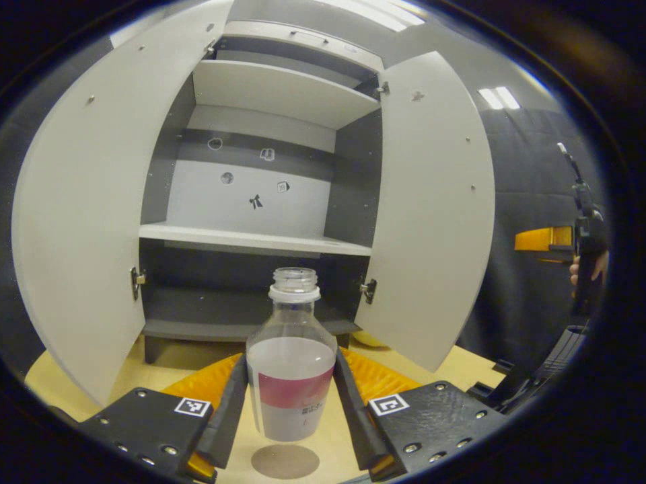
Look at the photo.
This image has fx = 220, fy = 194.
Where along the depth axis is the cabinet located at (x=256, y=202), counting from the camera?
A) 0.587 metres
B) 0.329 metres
A
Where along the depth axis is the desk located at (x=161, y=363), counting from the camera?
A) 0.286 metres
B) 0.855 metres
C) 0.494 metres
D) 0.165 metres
A
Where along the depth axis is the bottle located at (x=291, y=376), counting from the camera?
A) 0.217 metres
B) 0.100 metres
B
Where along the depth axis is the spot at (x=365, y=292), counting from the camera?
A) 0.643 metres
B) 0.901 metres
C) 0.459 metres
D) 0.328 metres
C
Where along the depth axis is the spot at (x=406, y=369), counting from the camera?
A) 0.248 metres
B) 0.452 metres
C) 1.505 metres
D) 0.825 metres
B
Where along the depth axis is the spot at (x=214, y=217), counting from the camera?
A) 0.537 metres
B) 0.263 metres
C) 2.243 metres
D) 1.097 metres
A
